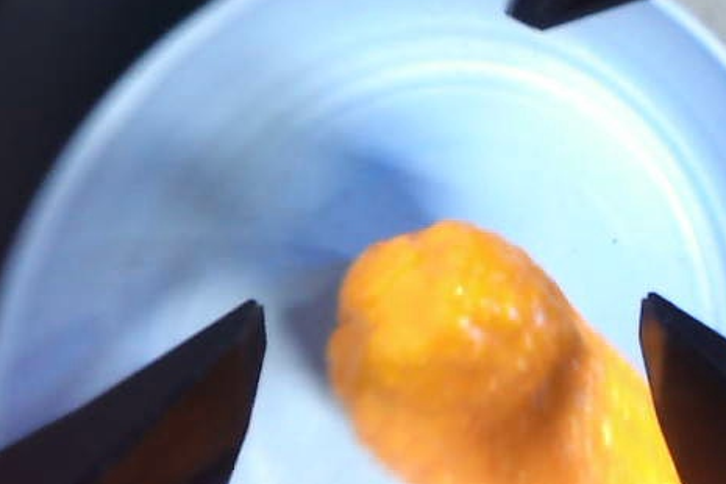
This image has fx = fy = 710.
Would lining up on the plate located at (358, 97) mean heading right?
No
If the hand keeps moving straight where it points, how far until the fingertips are level with the plate? Give it in millimetres. Answer in a sentence.
Measured along the approach axis, the fingertips are short of the plate by 72 millimeters.
